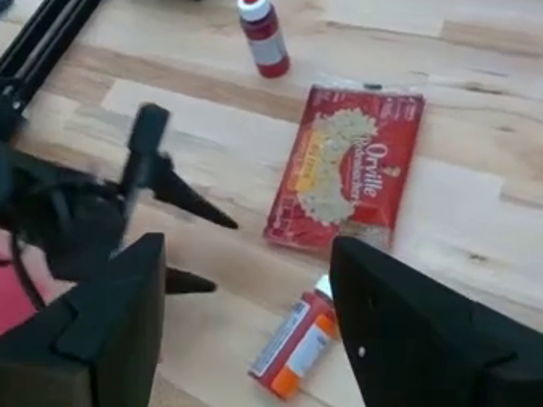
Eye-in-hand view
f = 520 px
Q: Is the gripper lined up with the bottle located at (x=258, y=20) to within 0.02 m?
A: no
